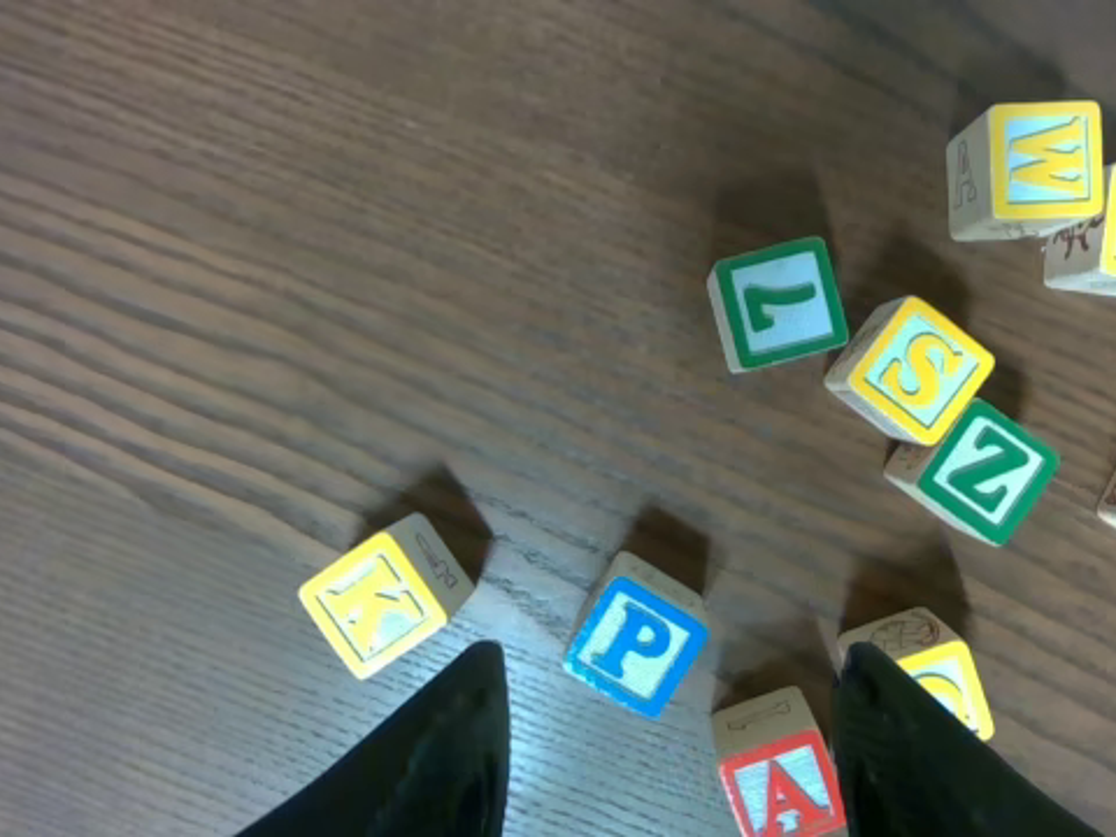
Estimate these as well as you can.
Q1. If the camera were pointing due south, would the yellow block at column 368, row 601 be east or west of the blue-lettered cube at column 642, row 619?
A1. east

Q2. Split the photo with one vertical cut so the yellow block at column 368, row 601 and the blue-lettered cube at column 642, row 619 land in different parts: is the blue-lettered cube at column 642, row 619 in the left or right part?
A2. right

